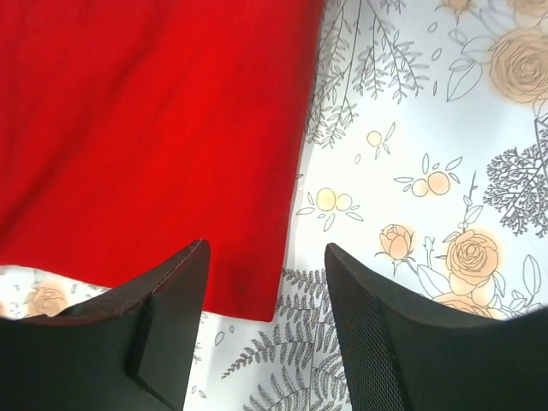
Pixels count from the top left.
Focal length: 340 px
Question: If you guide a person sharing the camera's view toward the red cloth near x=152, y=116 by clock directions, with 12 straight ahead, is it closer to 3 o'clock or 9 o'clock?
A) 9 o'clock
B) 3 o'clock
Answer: A)

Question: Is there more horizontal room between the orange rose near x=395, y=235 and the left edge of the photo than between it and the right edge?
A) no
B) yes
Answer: B)

